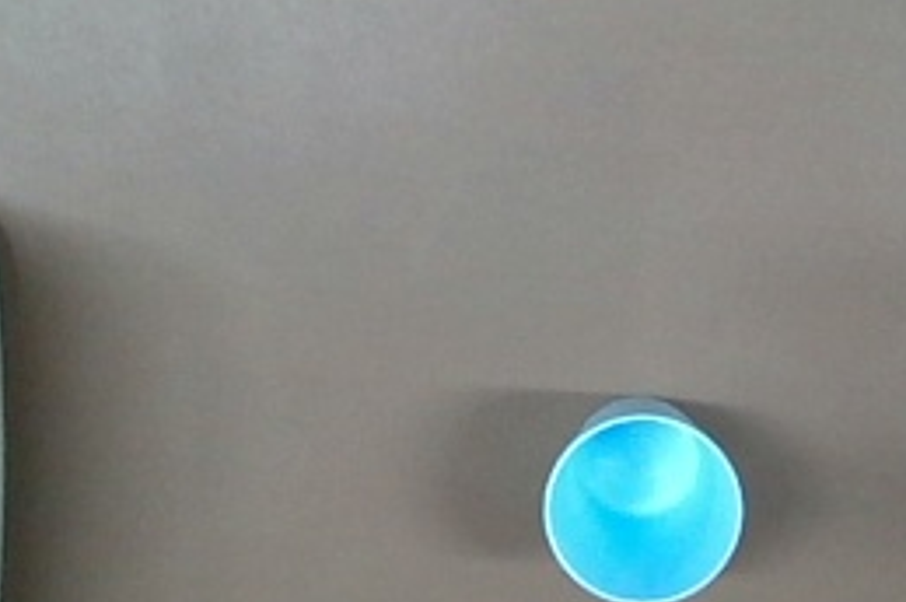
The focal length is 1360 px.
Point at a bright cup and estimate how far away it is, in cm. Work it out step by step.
Location: (645, 505)
Opposite edges: (572, 580), (711, 441)
Size in pixels = sqrt((711 - 572)**2 + (580 - 441)**2) = 197 px
Real size ~ 8.4 cm
Depth = focal length * real size / size in pixels = 1360 * 8.4 / 197 = 58.0 cm
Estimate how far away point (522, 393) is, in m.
0.606
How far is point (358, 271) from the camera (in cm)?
59.7
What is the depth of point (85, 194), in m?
0.591
